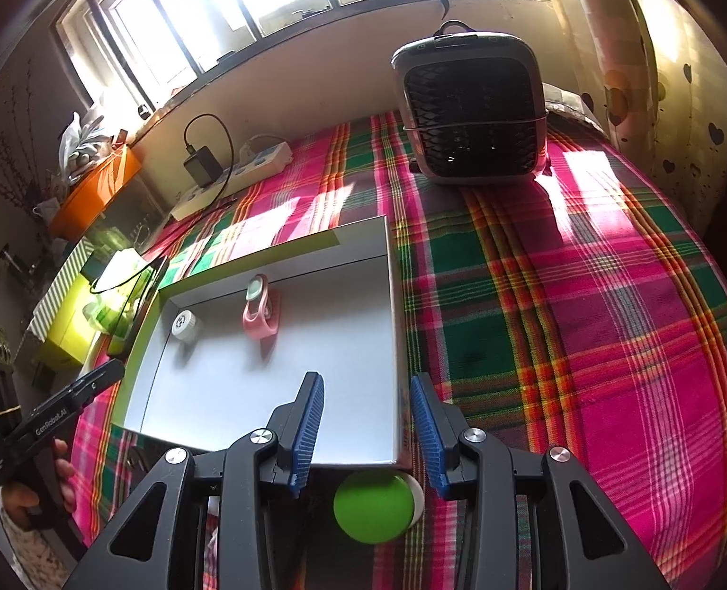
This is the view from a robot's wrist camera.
Q1. I'd like to know the distance between the spot at (539, 180) and the green ball @ (373, 508).
A1. around 274 millimetres

Q2. Quick one: depth of the green ball @ (373, 508)?
A2. around 92 millimetres

Q3. Please estimate how far the fan @ (475, 109) lies from the spot at (320, 226).
A3. around 171 millimetres

